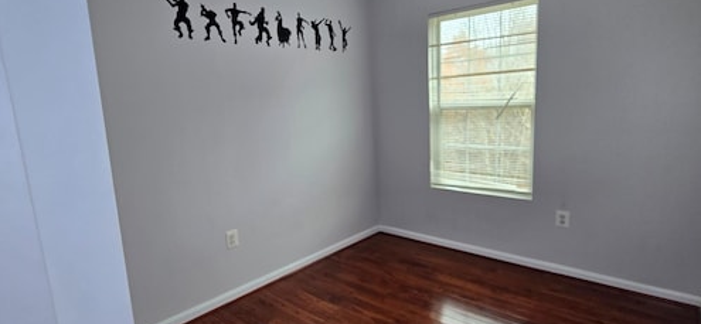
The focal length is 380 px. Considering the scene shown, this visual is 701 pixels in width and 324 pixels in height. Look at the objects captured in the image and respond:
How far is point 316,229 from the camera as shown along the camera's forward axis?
3074 millimetres

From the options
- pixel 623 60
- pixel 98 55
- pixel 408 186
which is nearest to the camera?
pixel 98 55

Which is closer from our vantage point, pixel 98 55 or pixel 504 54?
pixel 98 55

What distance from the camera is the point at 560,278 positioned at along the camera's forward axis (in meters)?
2.60

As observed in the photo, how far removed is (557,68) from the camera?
2468 mm

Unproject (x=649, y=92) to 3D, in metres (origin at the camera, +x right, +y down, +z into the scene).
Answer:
(1.72, -0.40, 2.19)

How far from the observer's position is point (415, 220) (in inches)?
133

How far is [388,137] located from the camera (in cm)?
342

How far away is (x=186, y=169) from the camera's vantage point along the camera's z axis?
221 centimetres

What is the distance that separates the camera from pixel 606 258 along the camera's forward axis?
2470mm

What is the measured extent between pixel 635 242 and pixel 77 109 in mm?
2875

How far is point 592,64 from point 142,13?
2600 millimetres

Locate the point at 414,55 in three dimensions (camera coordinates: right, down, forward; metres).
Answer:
(0.52, -0.87, 3.11)

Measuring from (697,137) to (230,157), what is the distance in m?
2.70

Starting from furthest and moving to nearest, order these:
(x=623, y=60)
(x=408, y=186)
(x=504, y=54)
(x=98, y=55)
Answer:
(x=408, y=186)
(x=504, y=54)
(x=623, y=60)
(x=98, y=55)

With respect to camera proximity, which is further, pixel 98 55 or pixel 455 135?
pixel 455 135

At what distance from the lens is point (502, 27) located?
2.68 meters

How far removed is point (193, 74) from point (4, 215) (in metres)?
1.66

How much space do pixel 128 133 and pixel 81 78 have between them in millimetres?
1415

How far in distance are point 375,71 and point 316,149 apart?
94 centimetres

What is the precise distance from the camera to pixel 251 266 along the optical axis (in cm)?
261

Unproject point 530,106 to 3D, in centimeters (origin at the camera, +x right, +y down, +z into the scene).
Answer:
(125, -38, 264)

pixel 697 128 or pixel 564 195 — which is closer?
pixel 697 128
